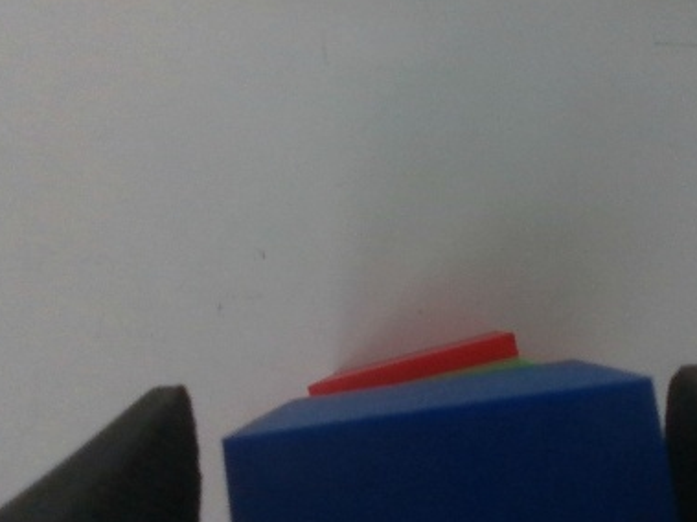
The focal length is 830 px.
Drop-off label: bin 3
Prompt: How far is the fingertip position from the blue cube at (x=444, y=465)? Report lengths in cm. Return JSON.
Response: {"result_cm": 2.5}

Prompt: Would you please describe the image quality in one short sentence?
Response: The image is rather dim, soft and a little grainy.

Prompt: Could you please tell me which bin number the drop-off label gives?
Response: Bin 3.

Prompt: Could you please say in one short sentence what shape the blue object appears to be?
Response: It looks like a rectangular block with flat faces and straight edges.

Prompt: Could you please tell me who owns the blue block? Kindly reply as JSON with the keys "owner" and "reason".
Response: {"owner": null, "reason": "The photo can't show who owns the block."}

